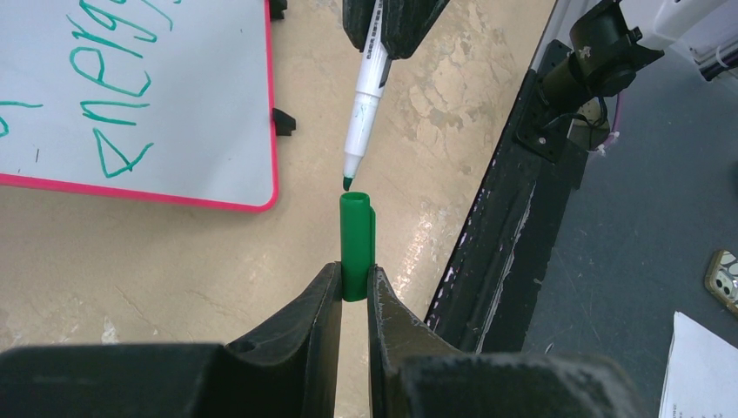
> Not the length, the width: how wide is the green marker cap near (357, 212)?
0.012 metres
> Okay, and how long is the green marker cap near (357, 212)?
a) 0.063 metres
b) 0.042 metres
b
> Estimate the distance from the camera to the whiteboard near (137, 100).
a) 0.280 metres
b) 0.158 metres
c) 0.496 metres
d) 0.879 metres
a
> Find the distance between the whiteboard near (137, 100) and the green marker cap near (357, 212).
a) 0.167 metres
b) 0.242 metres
b
